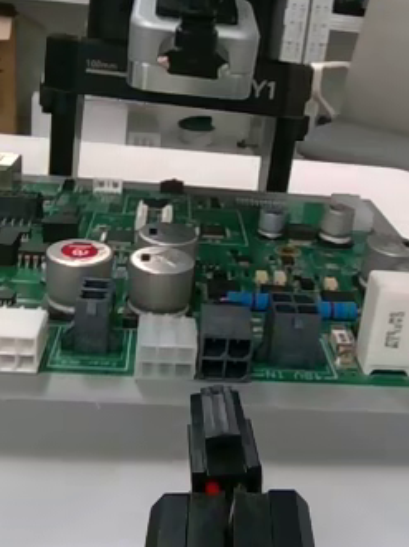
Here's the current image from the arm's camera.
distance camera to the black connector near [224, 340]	15.8 cm
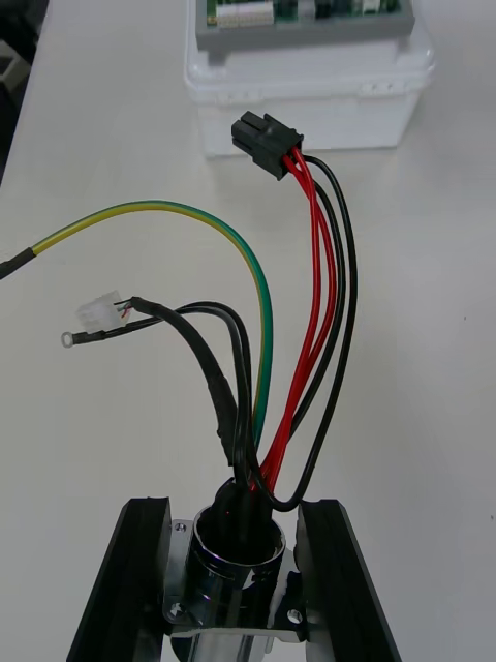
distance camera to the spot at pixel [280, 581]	9.5 cm
